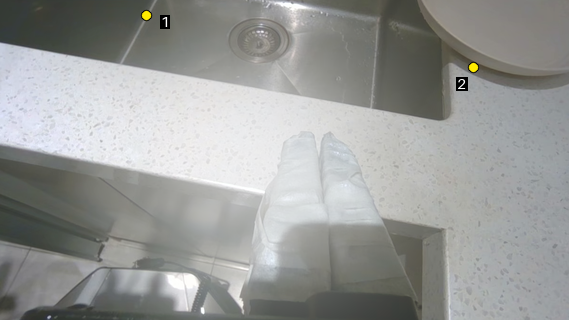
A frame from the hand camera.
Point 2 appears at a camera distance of 11.8 inches.
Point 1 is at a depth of 24.1 inches.
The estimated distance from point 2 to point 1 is 23.3 inches.
